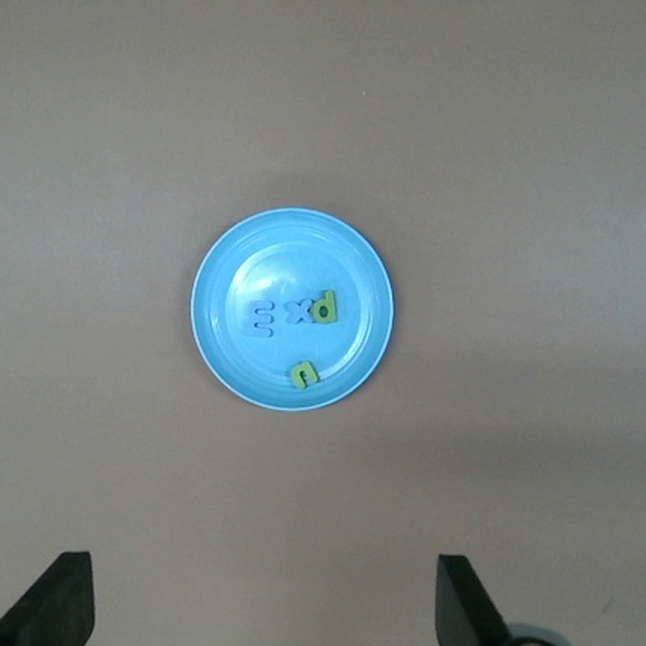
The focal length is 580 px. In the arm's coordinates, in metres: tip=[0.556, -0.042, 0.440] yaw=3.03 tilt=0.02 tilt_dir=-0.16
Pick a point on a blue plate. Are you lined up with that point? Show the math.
Blue plate: pixel (290, 292)
Where the gripper would land: (299, 391)
Offset right in the picture ≈ -0.007 m
Offset up in the picture ≈ 0.100 m
Picture right, in the arm's axes = (cos(yaw), sin(yaw)) = (cos(3.03), sin(3.03)) = (-0.994, 0.111)
Picture up, in the arm's axes = (-sin(yaw), cos(yaw)) = (-0.111, -0.994)
Move = offset right × picture right + offset up × picture up = -0.007 × (-0.994, 0.111) + 0.100 × (-0.111, -0.994) = (-0.004, -0.100) m
New position = tip + move = (0.556, -0.042) + (-0.004, -0.100) = (0.552, -0.142) m
Length of the move = √((-0.004)² + (-0.100)²) = 0.100 m
Lined up (within 0.02 m)? 0.100 ≥ 0.02, so no
